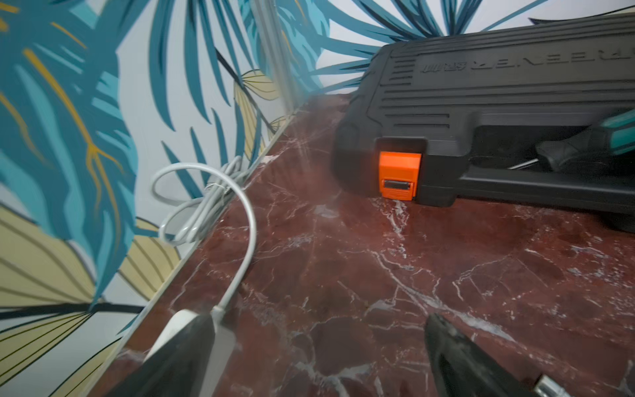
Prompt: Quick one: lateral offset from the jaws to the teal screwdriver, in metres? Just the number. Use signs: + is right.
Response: 0.198

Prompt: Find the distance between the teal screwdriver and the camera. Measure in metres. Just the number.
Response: 0.167

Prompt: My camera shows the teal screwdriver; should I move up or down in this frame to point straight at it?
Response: up

